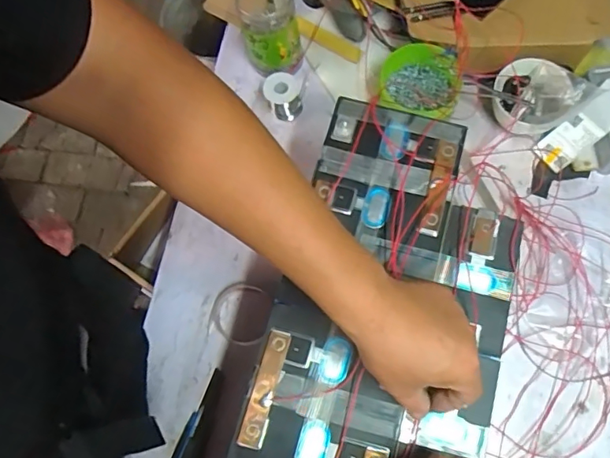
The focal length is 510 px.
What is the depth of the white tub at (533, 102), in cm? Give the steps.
Endpoints: (493, 86), (586, 86)
True size ≈ 14.3 cm
Size in the image = 586 − 493 = 93 px
Depth = focal length × true size / size in the image = 510 × 14.3 / 93 = 78.4 cm
